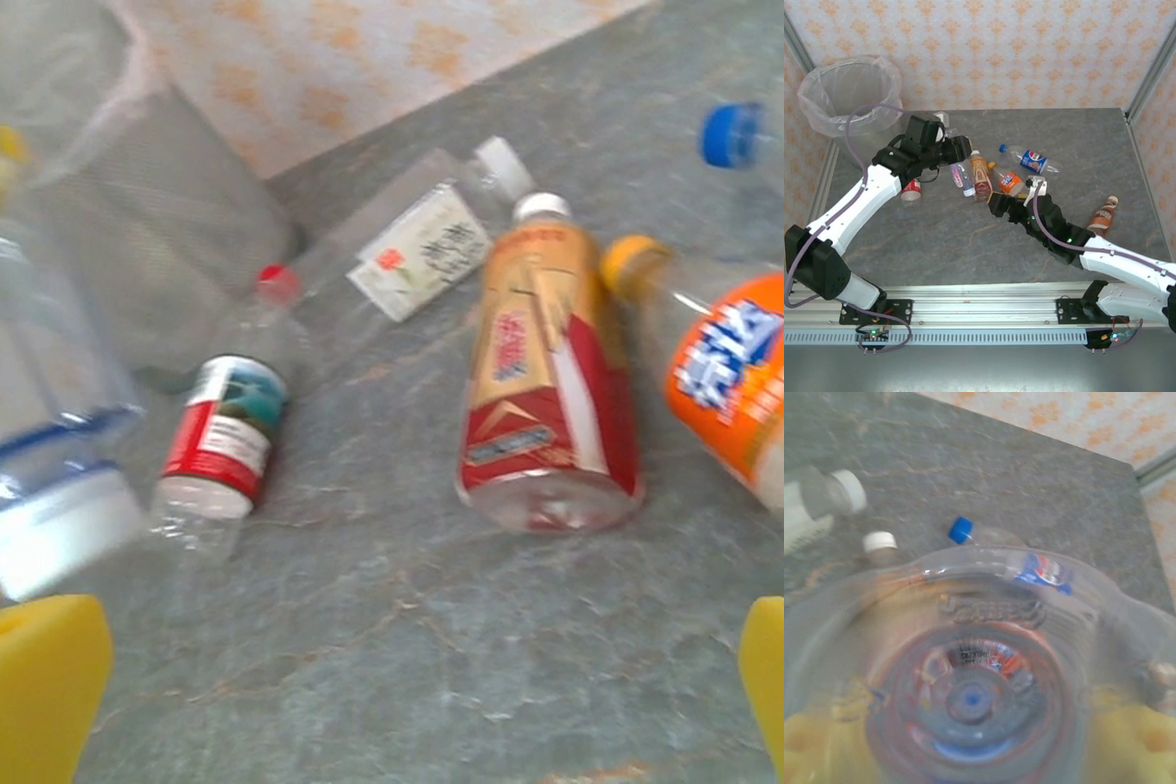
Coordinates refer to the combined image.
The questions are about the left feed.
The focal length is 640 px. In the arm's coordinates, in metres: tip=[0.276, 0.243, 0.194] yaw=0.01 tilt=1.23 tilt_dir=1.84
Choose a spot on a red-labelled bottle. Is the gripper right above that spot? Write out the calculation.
Red-labelled bottle: at (229, 438)
Going straight down, the gripper lands at: (739, 782)
Error right in the picture ≈ -0.232 m
Error up in the picture ≈ 0.195 m
Picture right, in the arm's axes = (cos(yaw), sin(yaw)) = (cos(0.01), sin(0.01)) = (1.000, 0.010)
Picture up, in the arm's axes = (-sin(yaw), cos(yaw)) = (-0.010, 1.000)
Move = error right × picture right + error up × picture up = -0.232 × (1.000, 0.010) + 0.195 × (-0.010, 1.000) = (-0.234, 0.193) m
Target = tip + move = (0.276, 0.243) + (-0.234, 0.193) = (0.042, 0.436) m
Distance to move = √((-0.234)² + 0.193²) = 0.303 m
Lined up (within 0.02 m)? 0.303 ≥ 0.02, so no
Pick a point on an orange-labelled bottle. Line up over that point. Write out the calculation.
Orange-labelled bottle: at (768, 385)
Going straight down, the gripper lands at: (739, 782)
Error right in the picture ≈ 0.054 m
Error up in the picture ≈ 0.095 m
Picture right, in the arm's axes = (cos(yaw), sin(yaw)) = (cos(0.01), sin(0.01)) = (1.000, 0.010)
Picture up, in the arm's axes = (-sin(yaw), cos(yaw)) = (-0.010, 1.000)
Move = error right × picture right + error up × picture up = 0.054 × (1.000, 0.010) + 0.095 × (-0.010, 1.000) = (0.053, 0.096) m
Target = tip + move = (0.276, 0.243) + (0.053, 0.096) = (0.329, 0.339) m
Distance to move = √(0.053² + 0.096²) = 0.110 m
Lined up already (within 0.02 m)? 0.110 ≥ 0.02, so no
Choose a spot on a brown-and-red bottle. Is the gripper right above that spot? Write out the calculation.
Brown-and-red bottle: at (546, 385)
Going straight down, the gripper lands at: (739, 782)
Error right in the picture ≈ -0.020 m
Error up in the picture ≈ 0.132 m
Picture right, in the arm's axes = (cos(yaw), sin(yaw)) = (cos(0.01), sin(0.01)) = (1.000, 0.010)
Picture up, in the arm's axes = (-sin(yaw), cos(yaw)) = (-0.010, 1.000)
Move = error right × picture right + error up × picture up = -0.020 × (1.000, 0.010) + 0.132 × (-0.010, 1.000) = (-0.021, 0.132) m
Target = tip + move = (0.276, 0.243) + (-0.021, 0.132) = (0.255, 0.375) m
Distance to move = √((-0.021)² + 0.132²) = 0.134 m
Lined up (within 0.02 m)? 0.134 ≥ 0.02, so no
